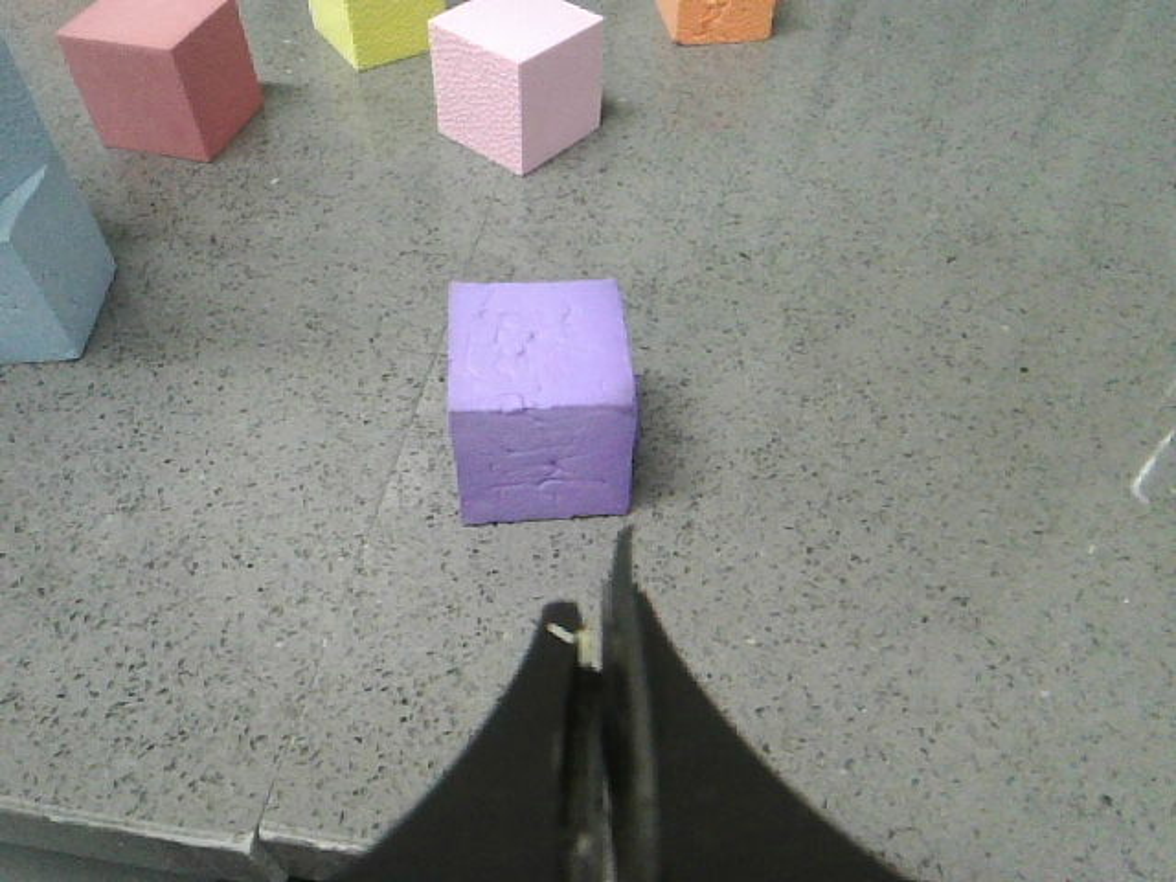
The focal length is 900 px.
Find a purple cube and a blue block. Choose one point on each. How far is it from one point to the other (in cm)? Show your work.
Purple cube: at (541, 366), depth ~ 28.4 cm
Blue block: at (56, 256), depth ~ 35.3 cm
Gap across the image ~ 19.6 cm
Depth gap = 35.3 - 28.4 = 6.9 cm
Total distance = sqrt(gap across the image**2 + depth gap**2) = sqrt(19.6**2 + 6.9**2) = 20.8 cm
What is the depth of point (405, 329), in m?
0.380
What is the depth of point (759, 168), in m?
0.465
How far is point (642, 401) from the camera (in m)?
0.355
